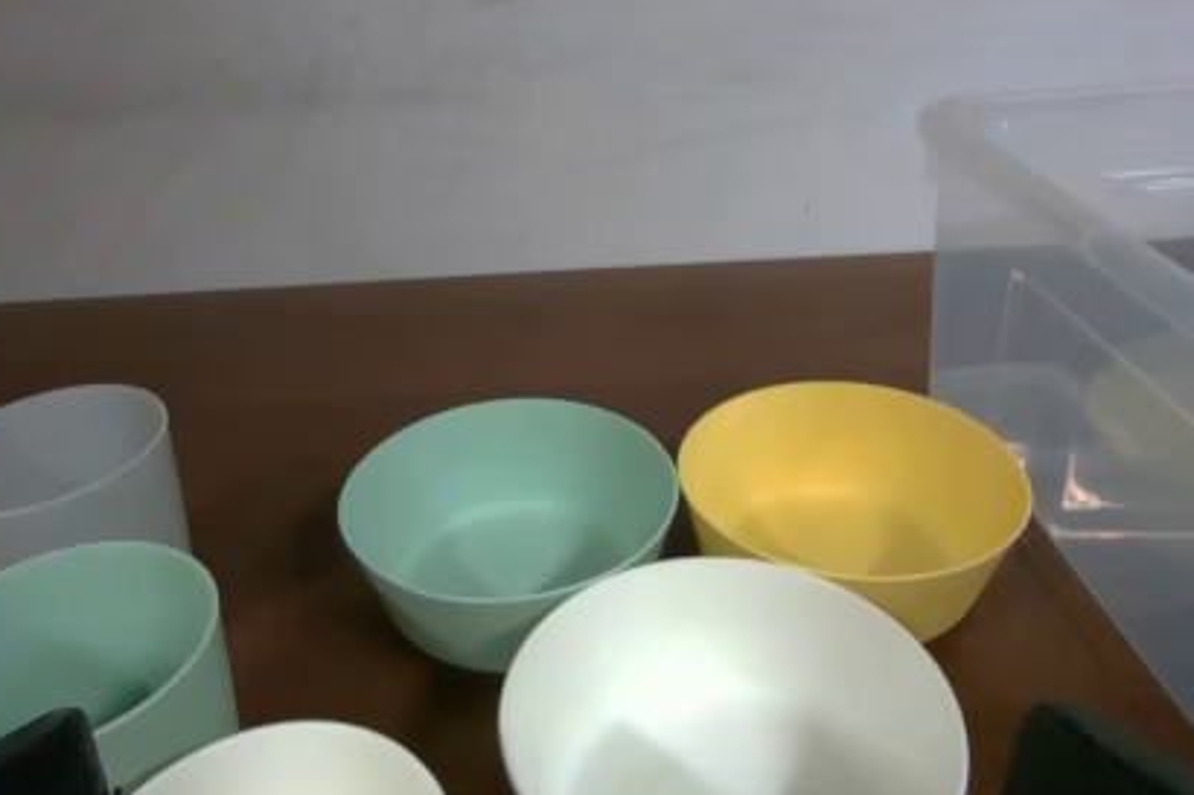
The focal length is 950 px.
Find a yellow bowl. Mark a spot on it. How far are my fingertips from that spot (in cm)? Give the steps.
Where the fingertips would meet: at (559, 756), depth: about 9.5 cm
Yellow bowl: at (851, 481), depth: about 38.9 cm
Forward = object depth - fingertip depth = 38.9 - 9.5 = 29.4 cm
Right of the fingertips: about 11.7 cm
Down from the fingertips: about -0.9 cm
Total distance = sqrt(forward^2 + right^2 + down^2) = sqrt(29.4^2 + 11.7^2 + (-0.9)^2) = 31.7 cm
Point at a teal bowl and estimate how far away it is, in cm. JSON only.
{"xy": [511, 502], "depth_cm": 39.3}
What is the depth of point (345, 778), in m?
0.228
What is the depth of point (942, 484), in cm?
36.3
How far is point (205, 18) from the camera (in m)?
0.543
